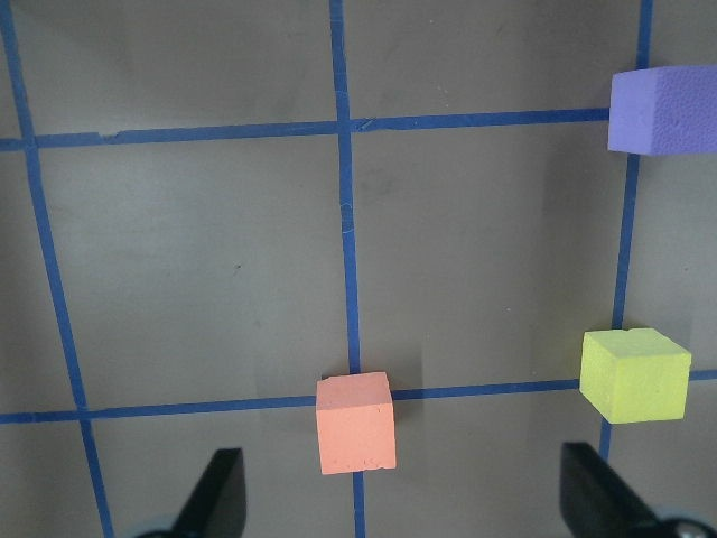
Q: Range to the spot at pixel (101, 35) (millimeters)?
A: 384 millimeters or so.
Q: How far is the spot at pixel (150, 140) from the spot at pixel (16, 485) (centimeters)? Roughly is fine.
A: Around 35 centimeters, point to point.
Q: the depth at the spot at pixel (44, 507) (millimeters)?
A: Estimated at 489 millimeters.
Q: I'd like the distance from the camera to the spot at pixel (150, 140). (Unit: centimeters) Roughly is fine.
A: It's 41 centimeters away.
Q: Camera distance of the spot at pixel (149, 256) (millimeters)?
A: Roughly 430 millimeters from the viewpoint.
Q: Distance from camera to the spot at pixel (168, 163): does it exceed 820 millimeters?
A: no
